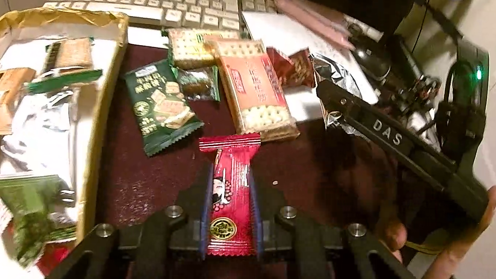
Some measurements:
Approaching the dark red packet at (290,67) to sweep it apart from the small green-edged candy at (199,83): come at it from the left or right, in camera terms?
a: left
b: right
a
In the camera view, does sliding the small green-edged candy at (199,83) away from the dark red packet at (290,67) mean moving it right or left?
a: left
b: right
a
Seen from the reverse side of a transparent slide of this photo, which side of the orange soda-cracker pack at (257,91) is the green cracker packet at (161,106) on: left or right?
a: right
b: left
a
Pulling a string tight with the green cracker packet at (161,106) as the anchor and the orange soda-cracker pack at (257,91) as the far end, which way does it stretch in the image, right or left?
a: left
b: right
b
Hit the dark maroon cloth at (143,186) from its left side, as seen in the image: would it move toward the picture's middle?
a: no
b: yes
b
If a depth cutoff kept only the closer of the green cracker packet at (161,106) and the red candy at (230,201), would the green cracker packet at (161,106) be cut out?
a: no
b: yes
b
